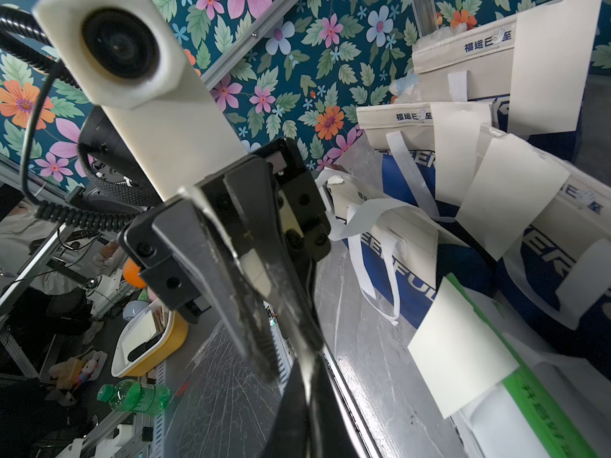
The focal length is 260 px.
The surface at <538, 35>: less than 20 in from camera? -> yep
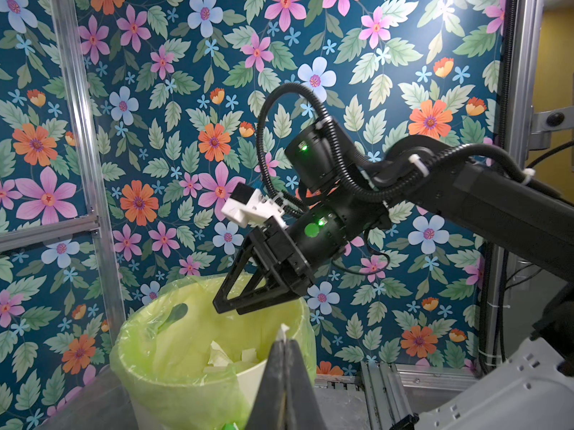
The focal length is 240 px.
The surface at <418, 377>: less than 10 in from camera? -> nope
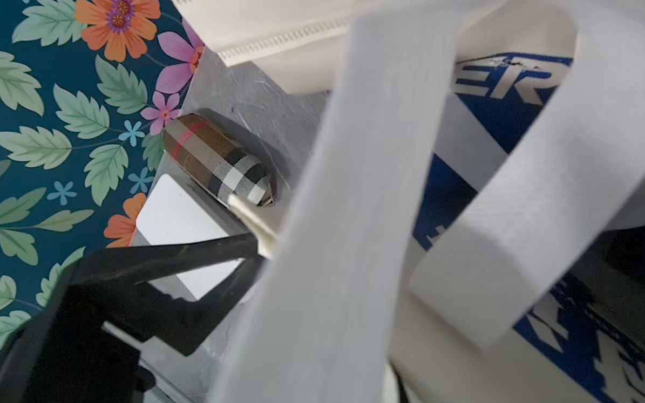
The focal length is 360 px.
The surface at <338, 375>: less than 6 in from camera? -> yep
